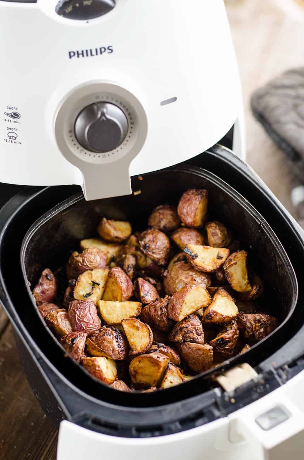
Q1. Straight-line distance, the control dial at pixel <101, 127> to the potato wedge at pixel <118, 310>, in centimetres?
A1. 17.6

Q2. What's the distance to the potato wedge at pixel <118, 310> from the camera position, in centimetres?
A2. 67.4

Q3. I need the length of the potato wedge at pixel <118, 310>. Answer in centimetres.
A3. 3.9

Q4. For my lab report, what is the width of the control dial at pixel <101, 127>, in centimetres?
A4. 4.5

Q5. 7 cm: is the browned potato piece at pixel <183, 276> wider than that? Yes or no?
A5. no

